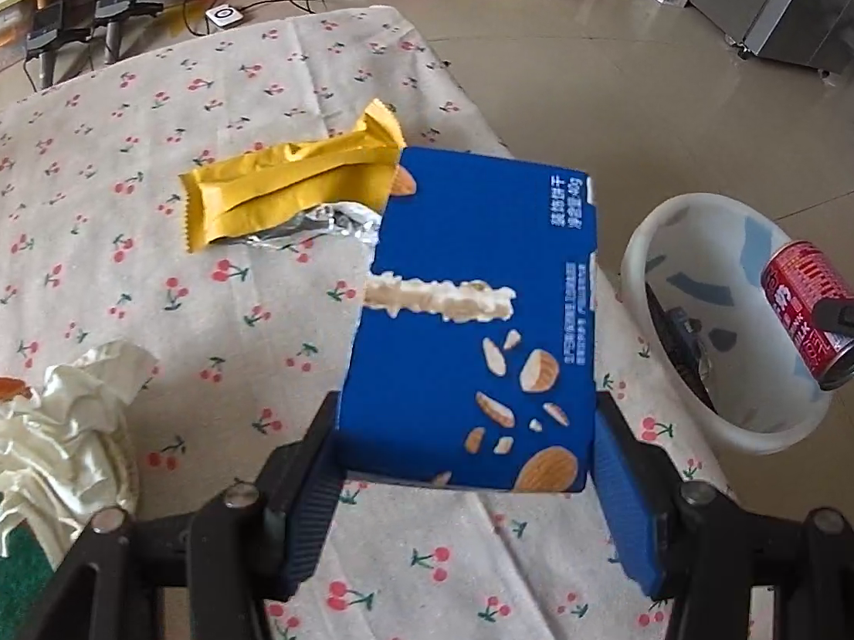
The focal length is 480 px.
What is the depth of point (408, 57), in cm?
31.5
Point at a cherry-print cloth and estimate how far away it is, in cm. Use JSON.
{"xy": [101, 277], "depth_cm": 18.5}
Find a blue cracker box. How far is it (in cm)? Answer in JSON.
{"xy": [479, 323], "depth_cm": 11.1}
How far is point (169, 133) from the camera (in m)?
0.234
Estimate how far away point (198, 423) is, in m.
0.167
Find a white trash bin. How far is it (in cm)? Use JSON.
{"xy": [649, 246], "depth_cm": 28.5}
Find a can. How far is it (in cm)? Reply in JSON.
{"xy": [808, 312], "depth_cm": 21.9}
